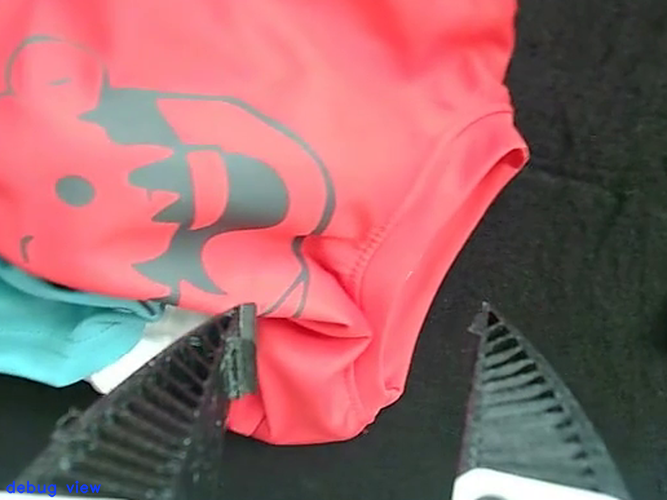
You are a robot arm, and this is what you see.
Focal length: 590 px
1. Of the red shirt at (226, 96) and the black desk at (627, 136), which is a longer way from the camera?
The black desk
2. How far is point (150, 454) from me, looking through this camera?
About 0.088 m
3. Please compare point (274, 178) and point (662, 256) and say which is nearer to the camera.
Point (274, 178)
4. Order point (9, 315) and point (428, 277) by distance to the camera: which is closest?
Point (9, 315)
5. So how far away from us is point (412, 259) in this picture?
About 0.234 m
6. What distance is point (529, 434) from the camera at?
About 0.093 m
